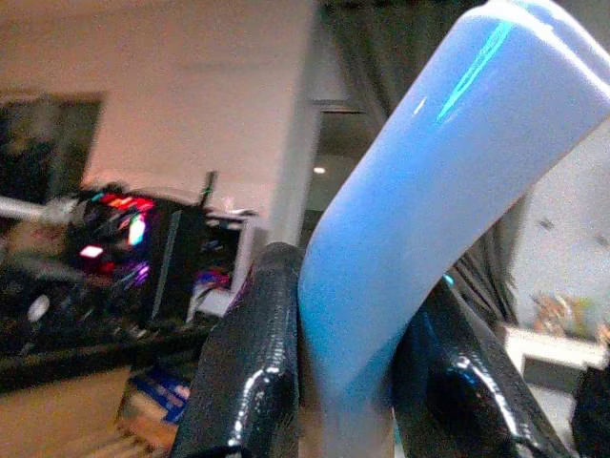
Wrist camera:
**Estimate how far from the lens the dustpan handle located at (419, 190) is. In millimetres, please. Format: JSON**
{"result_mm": 59}

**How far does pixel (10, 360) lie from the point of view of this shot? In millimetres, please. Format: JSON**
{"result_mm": 765}

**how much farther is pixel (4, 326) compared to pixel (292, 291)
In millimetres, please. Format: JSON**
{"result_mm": 802}

